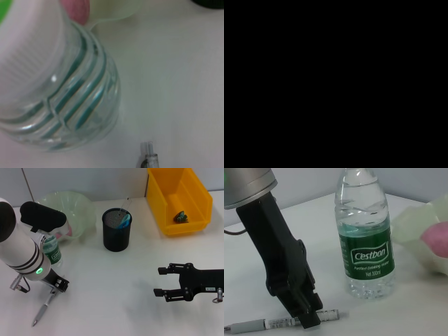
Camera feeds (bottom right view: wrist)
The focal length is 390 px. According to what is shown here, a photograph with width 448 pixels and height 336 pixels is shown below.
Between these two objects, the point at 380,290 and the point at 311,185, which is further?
the point at 311,185

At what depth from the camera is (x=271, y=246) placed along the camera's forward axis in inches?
14.21

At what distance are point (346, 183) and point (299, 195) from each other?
49.9cm

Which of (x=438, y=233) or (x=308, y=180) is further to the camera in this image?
(x=308, y=180)

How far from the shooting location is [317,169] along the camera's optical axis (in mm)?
916

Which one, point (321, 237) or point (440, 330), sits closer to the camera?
point (440, 330)

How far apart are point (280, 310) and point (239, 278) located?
13.5cm

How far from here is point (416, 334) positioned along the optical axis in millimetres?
394

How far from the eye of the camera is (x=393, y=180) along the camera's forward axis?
0.841 m

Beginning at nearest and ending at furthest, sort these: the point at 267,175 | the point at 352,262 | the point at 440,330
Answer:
the point at 267,175 → the point at 440,330 → the point at 352,262

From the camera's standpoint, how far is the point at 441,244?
462 mm

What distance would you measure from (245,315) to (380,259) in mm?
179

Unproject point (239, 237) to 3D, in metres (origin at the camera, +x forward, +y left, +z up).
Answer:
(0.756, 0.186, 0.028)

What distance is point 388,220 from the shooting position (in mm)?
442

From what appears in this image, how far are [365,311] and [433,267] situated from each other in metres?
0.098

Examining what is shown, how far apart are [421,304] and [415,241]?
0.071 m

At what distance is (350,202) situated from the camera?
0.424 metres

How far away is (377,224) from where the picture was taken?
42.8 centimetres

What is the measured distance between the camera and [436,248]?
46.4cm

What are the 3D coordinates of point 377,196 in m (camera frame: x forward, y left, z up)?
(0.426, -0.044, 0.060)

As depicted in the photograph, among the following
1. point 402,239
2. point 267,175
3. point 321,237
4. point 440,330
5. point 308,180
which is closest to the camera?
point 267,175

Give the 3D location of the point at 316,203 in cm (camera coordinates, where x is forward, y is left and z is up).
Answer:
(88.2, 4.4, 10.8)

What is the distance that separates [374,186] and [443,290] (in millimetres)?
146
